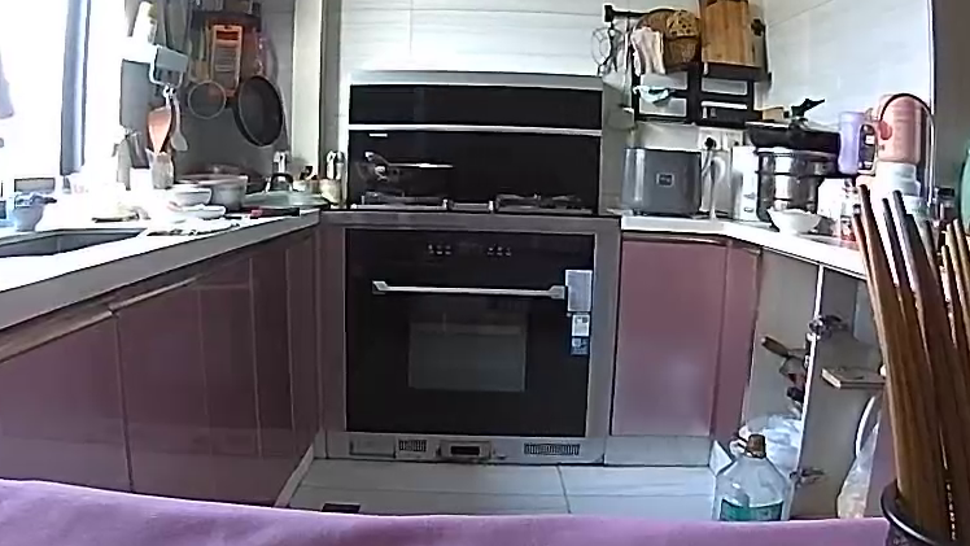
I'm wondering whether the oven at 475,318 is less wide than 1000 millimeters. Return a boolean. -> true
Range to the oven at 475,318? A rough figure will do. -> 244 centimeters
